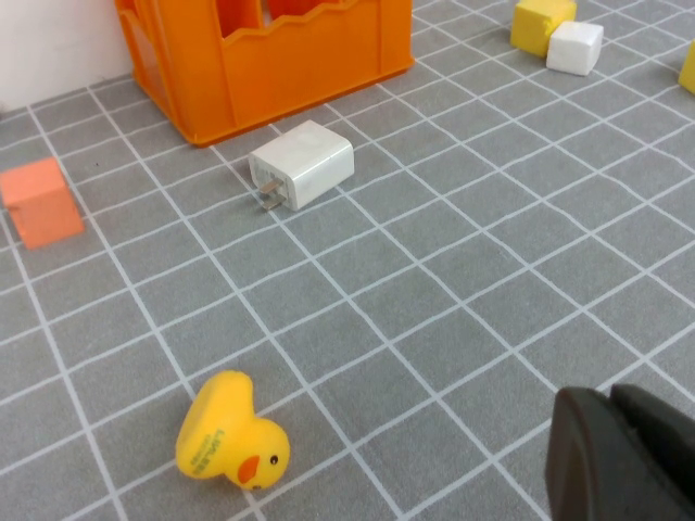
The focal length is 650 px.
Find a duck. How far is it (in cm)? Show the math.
Pixel: (230, 442)
Edge pixels: (184, 418), (288, 440)
Size in the image = √((288 - 184)² + (440 - 418)²) = 106 px
Actual size ≈ 4.5 cm
Distance = focal length × actual size / size in the image = 650 × 4.5 / 106 = 27.6 cm
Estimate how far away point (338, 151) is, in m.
0.424
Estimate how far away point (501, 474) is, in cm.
28.6
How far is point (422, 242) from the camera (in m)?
0.396
